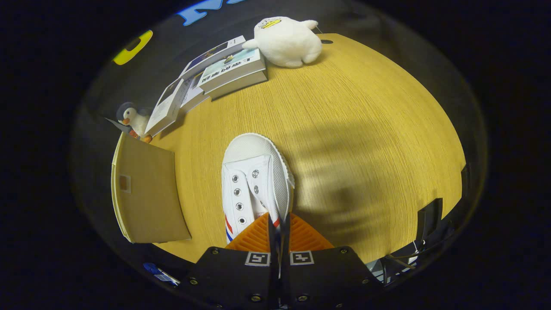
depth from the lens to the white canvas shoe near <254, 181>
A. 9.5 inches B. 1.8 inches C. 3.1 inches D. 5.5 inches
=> D
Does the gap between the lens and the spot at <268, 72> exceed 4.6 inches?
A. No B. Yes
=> B
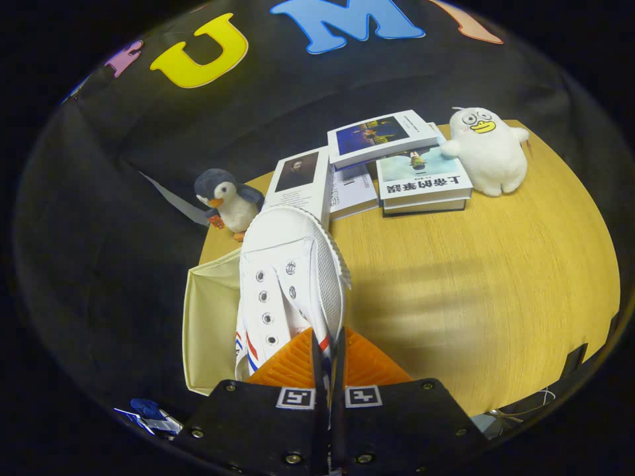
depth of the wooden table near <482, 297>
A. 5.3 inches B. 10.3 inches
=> B
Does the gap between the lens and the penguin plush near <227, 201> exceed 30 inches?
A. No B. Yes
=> A
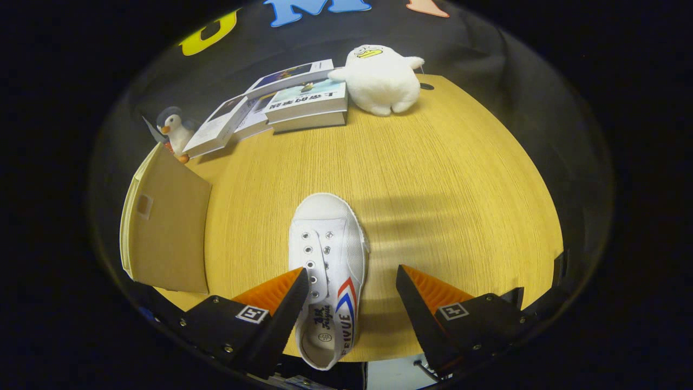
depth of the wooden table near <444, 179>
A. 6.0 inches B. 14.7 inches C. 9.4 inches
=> C
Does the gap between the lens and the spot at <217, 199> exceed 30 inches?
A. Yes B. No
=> B
